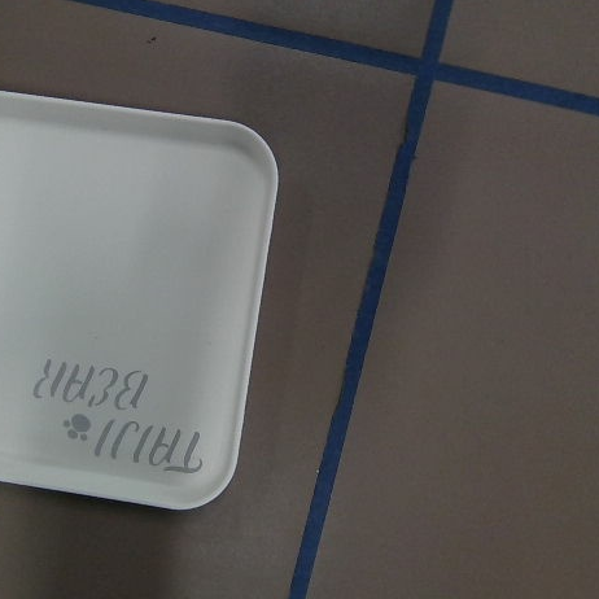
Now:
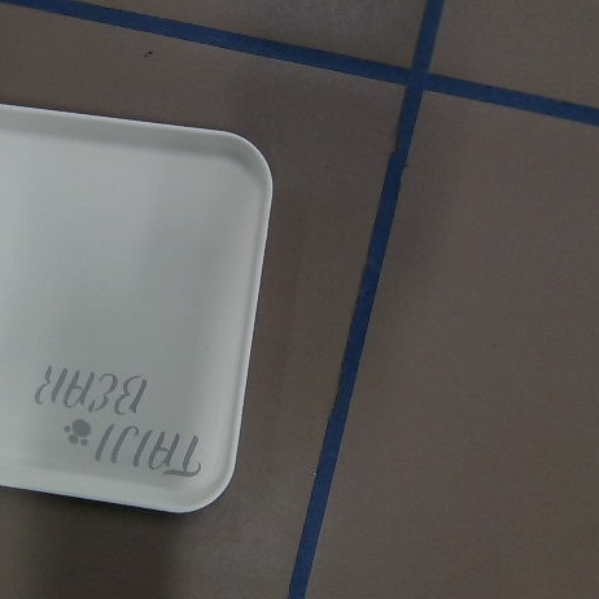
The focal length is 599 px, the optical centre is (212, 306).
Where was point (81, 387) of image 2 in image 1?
[80, 381]
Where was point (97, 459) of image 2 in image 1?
[97, 455]
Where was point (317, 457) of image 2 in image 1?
[320, 454]
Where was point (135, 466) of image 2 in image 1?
[135, 462]
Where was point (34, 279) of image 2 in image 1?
[33, 271]
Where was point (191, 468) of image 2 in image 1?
[192, 465]
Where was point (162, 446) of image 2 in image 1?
[163, 442]
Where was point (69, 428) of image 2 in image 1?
[68, 423]
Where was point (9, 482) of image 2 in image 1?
[7, 478]
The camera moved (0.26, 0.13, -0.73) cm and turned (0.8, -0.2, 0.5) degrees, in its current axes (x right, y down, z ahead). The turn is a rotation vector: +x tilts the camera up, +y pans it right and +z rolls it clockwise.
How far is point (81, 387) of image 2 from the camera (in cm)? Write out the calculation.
Same point in image 1: (80, 381)
Lens distortion: small
Without the rotation = (80, 381) rotated by (-0.8, 0.2, -0.5) degrees = (83, 391)
Shift in y = 391 - 387 = 4 px, too small to triangulate
Estimated depth ≈ 36.2 cm
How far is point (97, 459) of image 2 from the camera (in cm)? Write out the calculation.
Same point in image 1: (97, 455)
Lens distortion: small
Without the rotation = (97, 455) rotated by (-0.8, 0.2, -0.5) degrees = (100, 465)
Shift in y = 465 - 459 = 6 px, too small to triangulate
Estimated depth ≈ 36.2 cm
